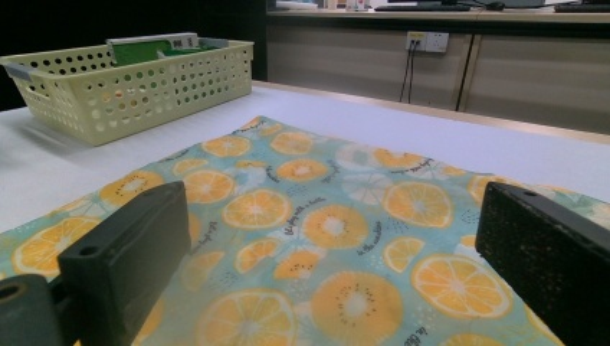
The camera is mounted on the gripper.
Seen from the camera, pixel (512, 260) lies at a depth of 7.9 centimetres.
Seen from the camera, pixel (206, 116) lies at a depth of 44.3 centimetres.
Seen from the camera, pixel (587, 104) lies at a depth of 117.1 centimetres.
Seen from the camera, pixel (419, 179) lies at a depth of 26.4 centimetres.
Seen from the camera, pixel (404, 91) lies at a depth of 152.8 centimetres.
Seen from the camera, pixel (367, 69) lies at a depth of 156.8 centimetres.
